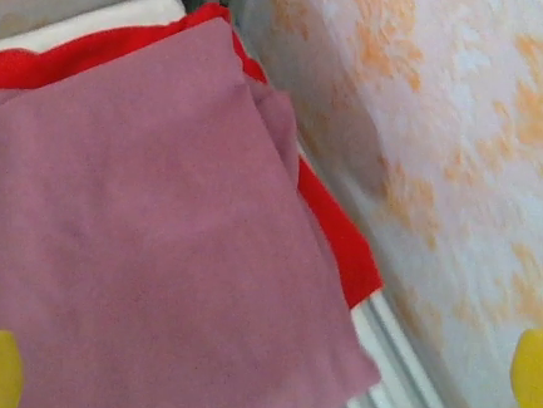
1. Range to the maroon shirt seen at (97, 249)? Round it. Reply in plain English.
The depth of the maroon shirt seen at (97, 249) is 22 cm.
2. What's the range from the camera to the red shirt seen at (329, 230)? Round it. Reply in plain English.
The picture puts the red shirt seen at (329, 230) at a depth of 25 cm.
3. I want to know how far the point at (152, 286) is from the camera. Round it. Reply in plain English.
In camera coordinates, the point at (152, 286) has a depth of 22 cm.
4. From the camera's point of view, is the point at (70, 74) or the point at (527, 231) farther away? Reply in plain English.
For the point at (527, 231) versus the point at (70, 74), the deeper object is the point at (70, 74).
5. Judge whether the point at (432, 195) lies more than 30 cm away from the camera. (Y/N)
N.
